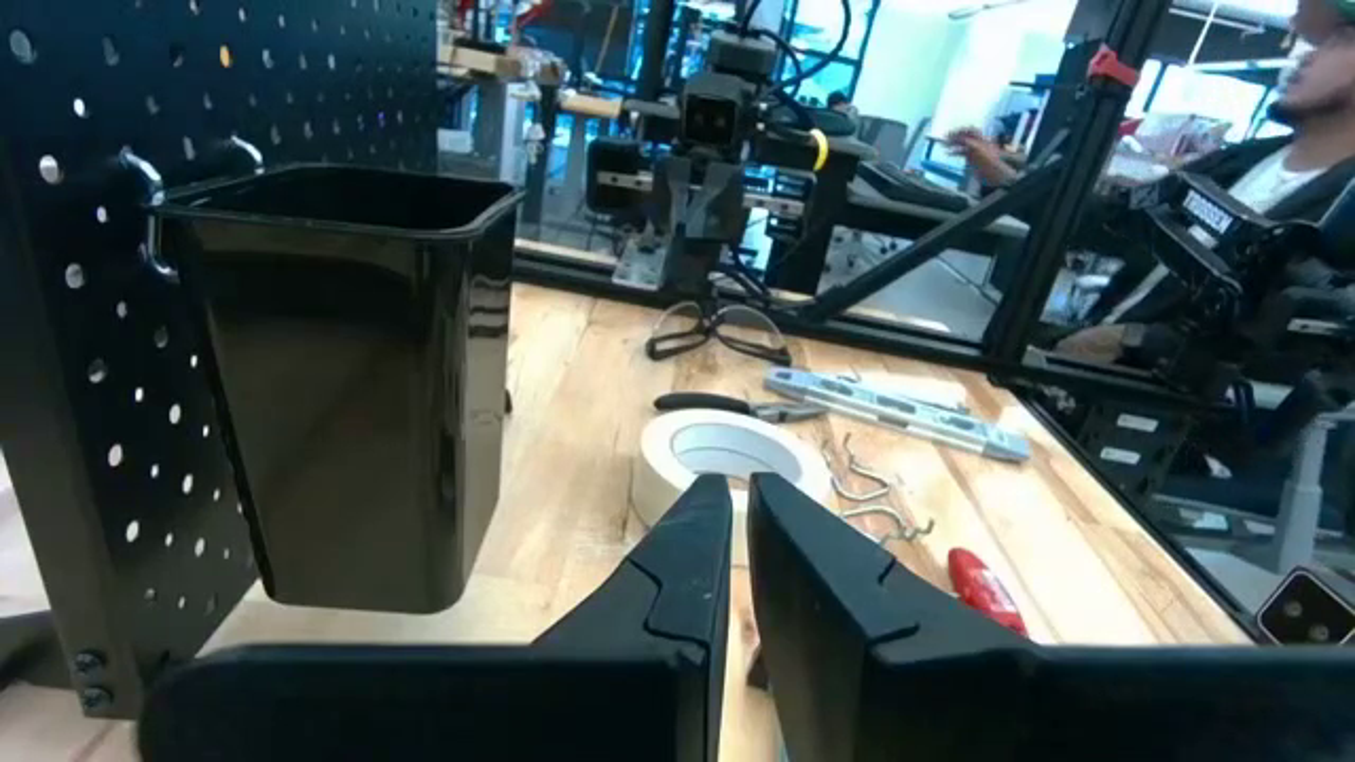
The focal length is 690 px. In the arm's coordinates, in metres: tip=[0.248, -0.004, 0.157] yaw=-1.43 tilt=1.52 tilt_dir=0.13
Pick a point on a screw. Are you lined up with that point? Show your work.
Screw: at (96, 697)
Where the gripper would land if lowered vertically: below the image
Error right in the image ≈ -0.169 m
Error up in the image ≈ 0.060 m
Image right, in the arm's axes = (cos(yaw), sin(yaw)) = (cos(-1.43), sin(-1.43)) = (0.140, -0.990)
Image up, in the arm's axes = (-sin(yaw), cos(yaw)) = (0.990, 0.140)
Move = error right × image right + error up × image up = -0.169 × (0.140, -0.990) + 0.060 × (0.990, 0.140) = (0.036, 0.176) m
Target = tip + move = (0.248, -0.004) + (0.036, 0.176) = (0.284, 0.172) m
Distance to move = √(0.036² + 0.176²) = 0.180 m
Lined up (within 0.02 m)? 0.180 ≥ 0.02, so no
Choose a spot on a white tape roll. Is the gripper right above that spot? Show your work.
White tape roll: at (693, 441)
Where the gripper would land if lowered vertically: below the image
Error right in the image ≈ 0.019 m
Error up in the image ≈ 0.296 m
Image right, in the arm's axes = (cos(yaw), sin(yaw)) = (cos(-1.43), sin(-1.43)) = (0.140, -0.990)
Image up, in the arm's axes = (-sin(yaw), cos(yaw)) = (0.990, 0.140)
Move = error right × image right + error up × image up = 0.019 × (0.140, -0.990) + 0.296 × (0.990, 0.140) = (0.296, 0.023) m
Target = tip + move = (0.248, -0.004) + (0.296, 0.023) = (0.544, 0.019) m
Distance to move = √(0.296² + 0.023²) = 0.297 m
Lined up (within 0.02 m)? 0.297 ≥ 0.02, so no
